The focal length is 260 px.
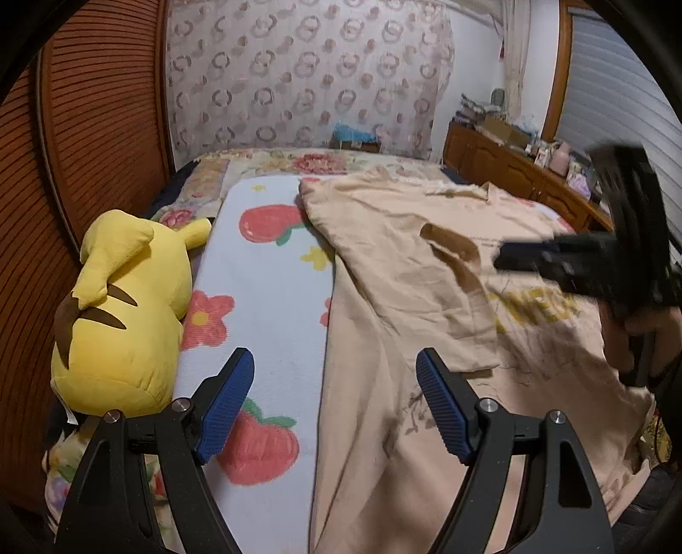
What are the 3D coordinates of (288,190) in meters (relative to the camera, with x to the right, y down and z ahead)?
(-0.057, -0.123, 0.321)

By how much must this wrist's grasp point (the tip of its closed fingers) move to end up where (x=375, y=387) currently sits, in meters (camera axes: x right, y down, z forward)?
(0.025, 0.025, 0.018)

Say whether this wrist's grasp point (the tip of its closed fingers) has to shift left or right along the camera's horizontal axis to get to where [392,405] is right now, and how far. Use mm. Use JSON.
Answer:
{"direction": "right", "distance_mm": 35}

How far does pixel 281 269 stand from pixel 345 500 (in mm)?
176

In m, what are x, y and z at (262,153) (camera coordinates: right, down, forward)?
(-0.365, -0.683, 1.202)

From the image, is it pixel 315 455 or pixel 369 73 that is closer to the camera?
pixel 315 455

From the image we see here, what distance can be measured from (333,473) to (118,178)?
95.1 centimetres

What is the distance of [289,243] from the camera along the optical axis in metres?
0.243

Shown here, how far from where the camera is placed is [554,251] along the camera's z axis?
0.556 feet

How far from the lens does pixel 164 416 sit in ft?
0.209

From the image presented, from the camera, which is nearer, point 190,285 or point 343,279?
point 343,279

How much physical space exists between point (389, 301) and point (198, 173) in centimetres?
106.7

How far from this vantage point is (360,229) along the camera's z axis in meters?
0.259

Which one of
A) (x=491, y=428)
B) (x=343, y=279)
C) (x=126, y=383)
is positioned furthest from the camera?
(x=126, y=383)

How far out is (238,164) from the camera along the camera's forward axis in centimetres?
105.9

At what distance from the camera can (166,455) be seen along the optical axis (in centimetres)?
4.9

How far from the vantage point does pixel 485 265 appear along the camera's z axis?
24.6 centimetres

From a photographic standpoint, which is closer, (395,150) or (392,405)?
(392,405)

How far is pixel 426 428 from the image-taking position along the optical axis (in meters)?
0.131

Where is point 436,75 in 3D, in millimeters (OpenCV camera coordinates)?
(828, -1697, 1493)

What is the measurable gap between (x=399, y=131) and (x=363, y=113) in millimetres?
332

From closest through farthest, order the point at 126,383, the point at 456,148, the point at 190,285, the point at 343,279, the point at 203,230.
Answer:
the point at 343,279
the point at 126,383
the point at 190,285
the point at 203,230
the point at 456,148

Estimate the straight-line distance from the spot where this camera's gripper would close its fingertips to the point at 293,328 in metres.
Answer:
0.055

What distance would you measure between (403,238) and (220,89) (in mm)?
2033

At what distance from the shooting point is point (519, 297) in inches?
8.62

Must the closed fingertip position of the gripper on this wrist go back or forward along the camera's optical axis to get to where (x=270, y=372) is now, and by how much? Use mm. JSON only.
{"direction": "forward", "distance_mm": 23}

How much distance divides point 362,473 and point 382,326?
0.099m
